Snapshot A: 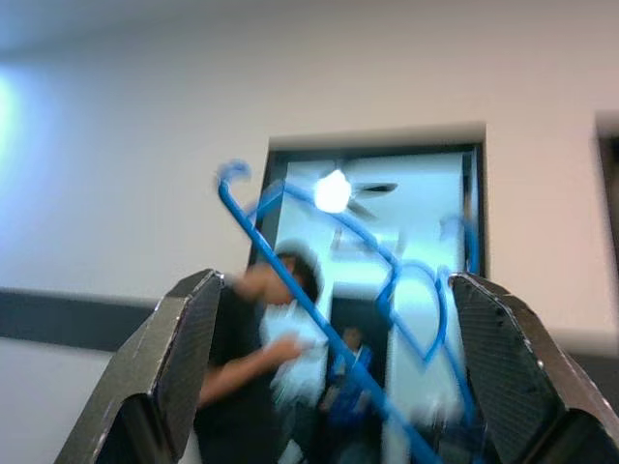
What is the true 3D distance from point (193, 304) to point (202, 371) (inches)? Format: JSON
{"value_in": 0.6}
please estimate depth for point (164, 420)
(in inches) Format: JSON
{"value_in": 2.8}
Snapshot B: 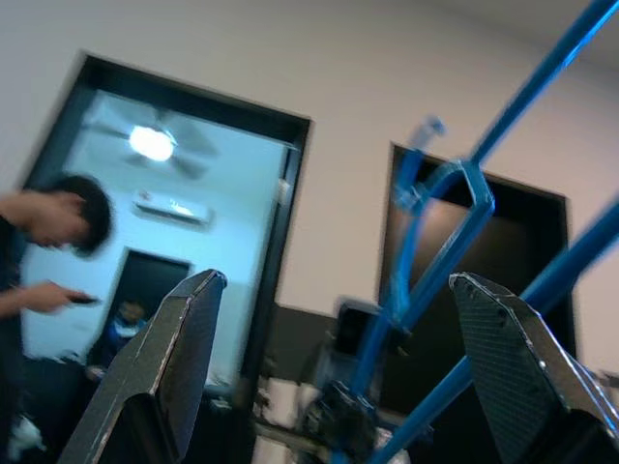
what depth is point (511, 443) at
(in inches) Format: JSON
{"value_in": 3.0}
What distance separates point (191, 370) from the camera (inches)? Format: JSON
{"value_in": 3.2}
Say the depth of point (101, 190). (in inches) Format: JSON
{"value_in": 38.6}
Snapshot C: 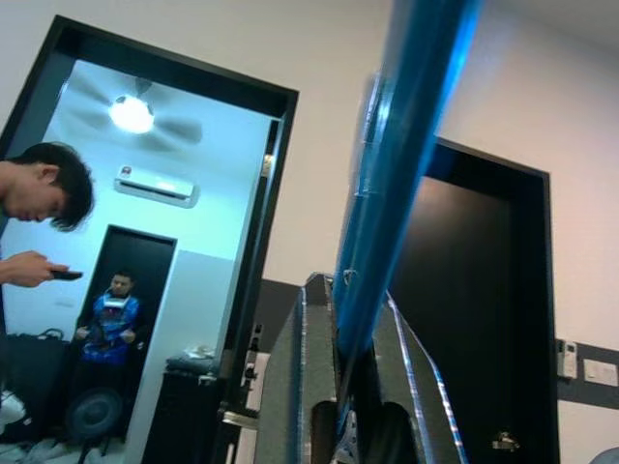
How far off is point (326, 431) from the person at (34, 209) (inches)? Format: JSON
{"value_in": 44.6}
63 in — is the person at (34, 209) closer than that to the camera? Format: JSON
{"value": true}
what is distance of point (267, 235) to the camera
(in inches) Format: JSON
{"value_in": 48.8}
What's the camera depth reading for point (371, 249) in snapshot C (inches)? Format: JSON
{"value_in": 2.5}
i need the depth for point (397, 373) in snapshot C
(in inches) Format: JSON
{"value_in": 2.8}
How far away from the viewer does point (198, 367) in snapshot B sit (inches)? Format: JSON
{"value_in": 3.4}
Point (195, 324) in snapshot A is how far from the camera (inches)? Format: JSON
{"value_in": 3.4}
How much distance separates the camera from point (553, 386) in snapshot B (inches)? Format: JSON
{"value_in": 2.7}
